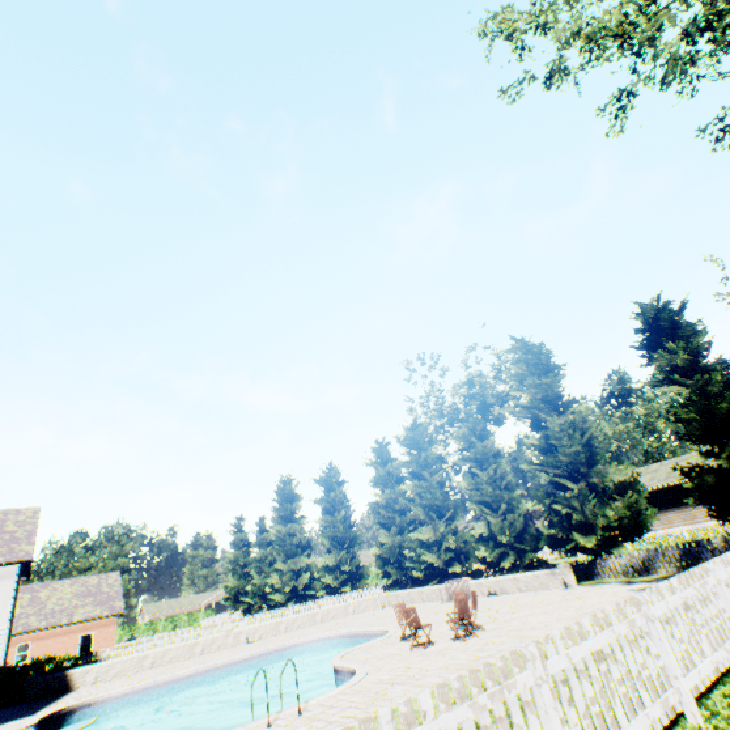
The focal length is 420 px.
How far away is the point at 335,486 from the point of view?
128ft

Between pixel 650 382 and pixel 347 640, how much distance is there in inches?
780

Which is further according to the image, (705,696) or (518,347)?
(518,347)

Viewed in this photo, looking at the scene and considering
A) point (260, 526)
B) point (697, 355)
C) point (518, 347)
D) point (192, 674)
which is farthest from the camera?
point (260, 526)

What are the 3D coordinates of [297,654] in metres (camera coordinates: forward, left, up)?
(21.25, 3.36, -14.34)

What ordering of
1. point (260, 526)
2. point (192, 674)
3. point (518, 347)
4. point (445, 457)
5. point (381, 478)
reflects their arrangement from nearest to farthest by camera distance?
1. point (192, 674)
2. point (518, 347)
3. point (381, 478)
4. point (445, 457)
5. point (260, 526)

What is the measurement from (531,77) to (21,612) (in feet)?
194

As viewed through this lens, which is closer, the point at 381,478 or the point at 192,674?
the point at 192,674

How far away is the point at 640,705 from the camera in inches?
200

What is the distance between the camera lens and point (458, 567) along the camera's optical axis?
27.9 meters

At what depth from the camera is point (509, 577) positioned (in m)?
22.5

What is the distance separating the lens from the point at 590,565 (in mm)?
23201

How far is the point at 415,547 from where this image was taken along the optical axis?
29.1 m

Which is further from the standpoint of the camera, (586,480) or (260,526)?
(260,526)

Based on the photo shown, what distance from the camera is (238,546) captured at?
5559cm

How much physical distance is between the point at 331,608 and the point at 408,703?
28229 millimetres

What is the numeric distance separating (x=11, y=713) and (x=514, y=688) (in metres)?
22.5

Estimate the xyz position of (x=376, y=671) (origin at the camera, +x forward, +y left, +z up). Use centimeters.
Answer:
(1128, -28, -801)

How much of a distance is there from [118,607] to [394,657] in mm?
45114

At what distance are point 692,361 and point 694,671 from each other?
18642 millimetres

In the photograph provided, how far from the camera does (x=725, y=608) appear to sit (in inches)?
287

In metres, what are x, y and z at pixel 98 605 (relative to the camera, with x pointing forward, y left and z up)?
(44.27, 28.01, -25.23)

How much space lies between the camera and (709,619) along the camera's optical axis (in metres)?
6.83
